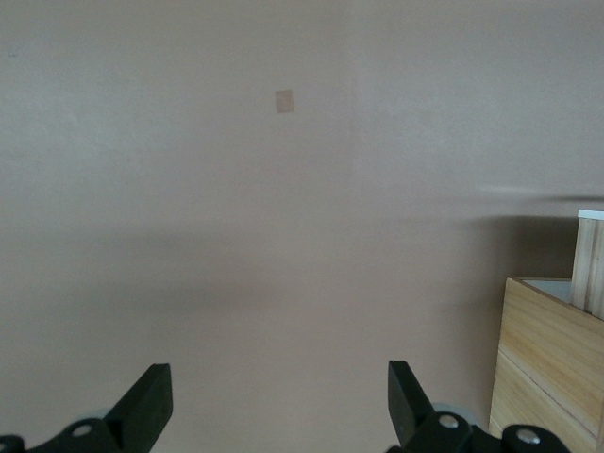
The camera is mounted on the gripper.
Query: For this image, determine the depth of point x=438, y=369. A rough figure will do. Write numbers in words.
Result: Five hundred seventy-one millimetres.
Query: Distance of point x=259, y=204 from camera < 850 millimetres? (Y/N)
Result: Y.
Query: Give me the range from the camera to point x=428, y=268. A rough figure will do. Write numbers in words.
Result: Five hundred forty-three millimetres.
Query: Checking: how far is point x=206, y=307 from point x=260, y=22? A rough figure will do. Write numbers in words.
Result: Four hundred twelve millimetres.
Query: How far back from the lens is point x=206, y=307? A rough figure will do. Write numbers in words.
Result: Five hundred fifty-five millimetres.
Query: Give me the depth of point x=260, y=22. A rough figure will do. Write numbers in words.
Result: Four hundred eighty-eight millimetres.
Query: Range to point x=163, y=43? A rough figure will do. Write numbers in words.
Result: Four hundred ninety-three millimetres.
